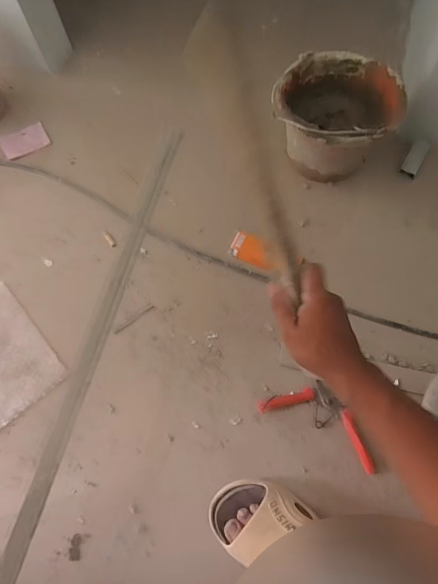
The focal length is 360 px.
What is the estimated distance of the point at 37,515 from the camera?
30.7 cm

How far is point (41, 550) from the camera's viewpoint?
0.519 m

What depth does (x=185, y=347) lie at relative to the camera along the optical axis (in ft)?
2.122

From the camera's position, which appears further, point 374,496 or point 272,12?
point 272,12

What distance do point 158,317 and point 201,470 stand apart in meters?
0.269

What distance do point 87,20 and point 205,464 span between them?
1.119 meters

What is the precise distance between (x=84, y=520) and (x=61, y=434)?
0.295 meters

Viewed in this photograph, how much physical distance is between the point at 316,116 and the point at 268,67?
47.5 cm

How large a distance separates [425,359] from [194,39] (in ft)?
3.382

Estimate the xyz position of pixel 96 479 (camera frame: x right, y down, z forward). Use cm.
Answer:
(-19.1, 29.3, 56.1)

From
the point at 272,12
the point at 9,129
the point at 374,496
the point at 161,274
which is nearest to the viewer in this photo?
the point at 374,496

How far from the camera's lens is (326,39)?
1.002 metres

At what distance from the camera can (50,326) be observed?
67.0 centimetres

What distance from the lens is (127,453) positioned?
22.77 inches

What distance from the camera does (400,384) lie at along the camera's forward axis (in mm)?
599

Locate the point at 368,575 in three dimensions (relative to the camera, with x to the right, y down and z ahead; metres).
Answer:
(0.176, 0.334, 0.424)

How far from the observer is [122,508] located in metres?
0.548

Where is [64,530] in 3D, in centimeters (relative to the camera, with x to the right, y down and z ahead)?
(-22.8, 35.3, 53.2)

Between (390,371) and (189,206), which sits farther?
(189,206)

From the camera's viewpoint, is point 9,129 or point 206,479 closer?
point 206,479

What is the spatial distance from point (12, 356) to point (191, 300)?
1.102 ft

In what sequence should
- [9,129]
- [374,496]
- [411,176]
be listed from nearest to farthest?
[374,496]
[411,176]
[9,129]

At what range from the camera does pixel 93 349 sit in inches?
14.98
